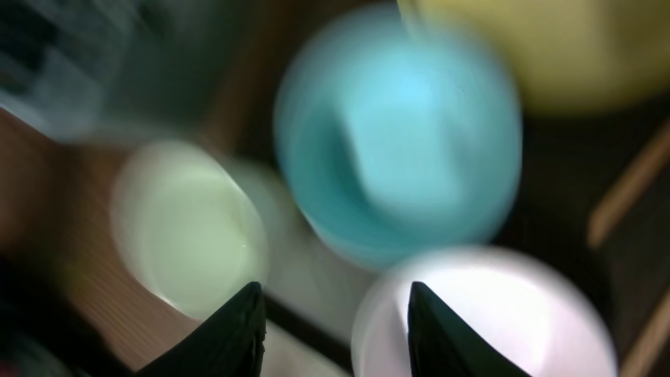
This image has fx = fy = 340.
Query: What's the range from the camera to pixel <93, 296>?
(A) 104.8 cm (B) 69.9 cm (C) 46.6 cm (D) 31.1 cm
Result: D
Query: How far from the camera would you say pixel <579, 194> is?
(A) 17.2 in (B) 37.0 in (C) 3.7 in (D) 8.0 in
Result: D
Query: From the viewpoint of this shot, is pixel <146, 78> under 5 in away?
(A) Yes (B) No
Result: B
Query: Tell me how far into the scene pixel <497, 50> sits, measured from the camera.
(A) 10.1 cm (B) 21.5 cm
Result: B
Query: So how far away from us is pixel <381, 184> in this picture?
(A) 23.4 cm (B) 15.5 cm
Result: A
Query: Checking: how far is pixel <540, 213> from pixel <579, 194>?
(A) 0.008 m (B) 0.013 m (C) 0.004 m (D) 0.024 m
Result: D
